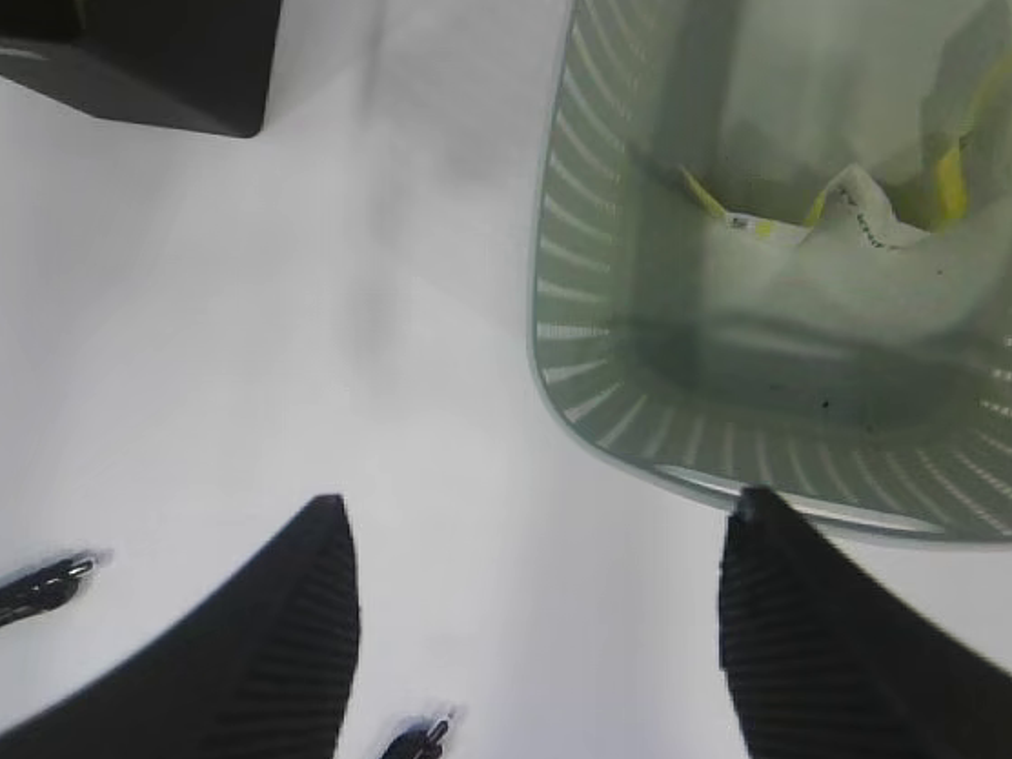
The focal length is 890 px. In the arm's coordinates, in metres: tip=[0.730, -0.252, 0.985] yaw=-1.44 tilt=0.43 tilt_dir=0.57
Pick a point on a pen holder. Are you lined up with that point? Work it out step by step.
Pen holder: pixel (137, 17)
Going straight down, the gripper lands at: (616, 397)
Offset right in the image: about -0.138 m
Offset up in the image: about 0.111 m
Image right, in the arm's axes = (cos(yaw), sin(yaw)) = (cos(-1.44), sin(-1.44)) = (0.130, -0.991)
Image up, in the arm's axes = (-sin(yaw), cos(yaw)) = (0.991, 0.130)
Move = offset right * image right + offset up * image up = -0.138 * (0.130, -0.991) + 0.111 * (0.991, 0.130) = (0.092, 0.151) m
Goal = tip + move = (0.730, -0.252) + (0.092, 0.151) = (0.822, -0.101) m
Length of the move = sqrt(0.092^2 + 0.151^2) = 0.177 m
Lined up (within 0.02 m)? 0.177 >= 0.02, so no
